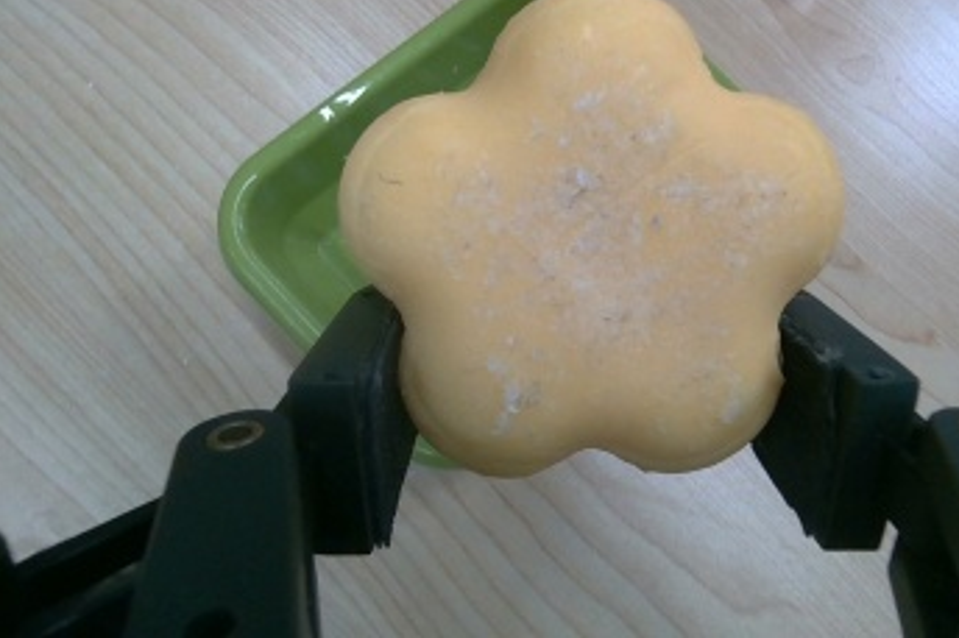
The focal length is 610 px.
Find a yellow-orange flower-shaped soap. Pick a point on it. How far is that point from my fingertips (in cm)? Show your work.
Where the fingertips would meet: at (590, 338), depth ≈ 11.2 cm
Yellow-orange flower-shaped soap: at (595, 221), depth ≈ 7.0 cm
Ahead = object depth - fingertip depth = 7.0 - 11.2 = -4.2 cm
Right of the fingertips ≈ -0.3 cm
Down from the fingertips ≈ -1.6 cm
Distance = √(ahead² + right² + down²) = √((-4.2)² + (-0.3)² + (-1.6)²) = 4.5 cm
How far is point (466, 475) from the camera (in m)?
0.170
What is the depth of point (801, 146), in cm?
7.1
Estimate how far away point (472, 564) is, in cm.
16.6
